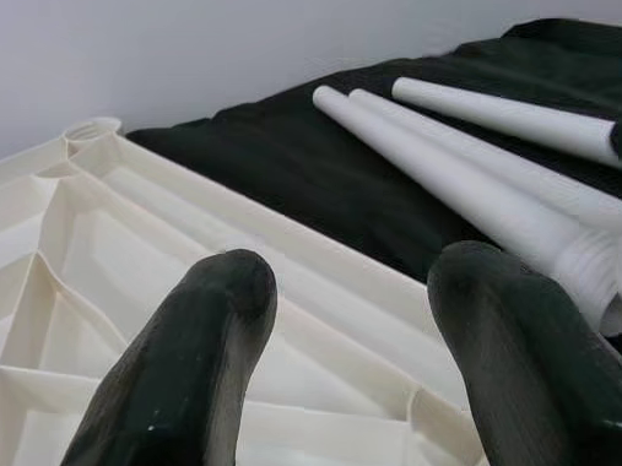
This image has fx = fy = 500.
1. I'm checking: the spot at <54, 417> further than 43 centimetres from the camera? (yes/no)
No.
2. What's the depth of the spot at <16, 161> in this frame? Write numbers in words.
Forty-three centimetres.
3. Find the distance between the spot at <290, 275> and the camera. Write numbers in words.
Twenty-nine centimetres.
